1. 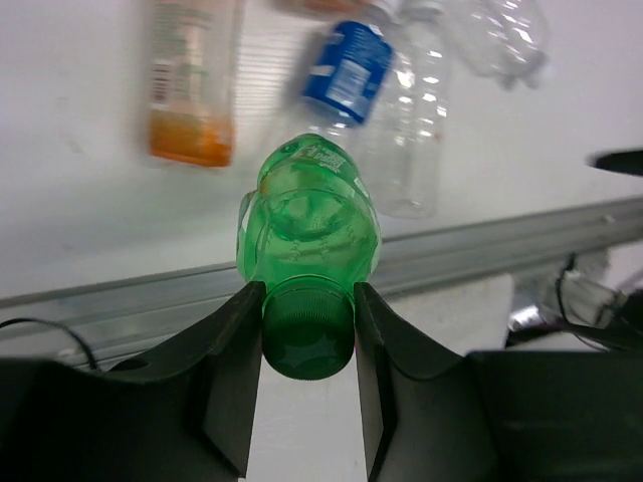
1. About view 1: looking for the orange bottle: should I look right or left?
Left.
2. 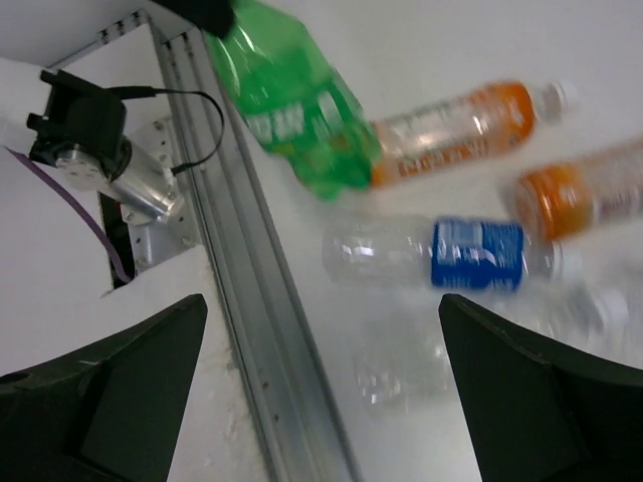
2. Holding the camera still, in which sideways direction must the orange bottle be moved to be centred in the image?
Left.
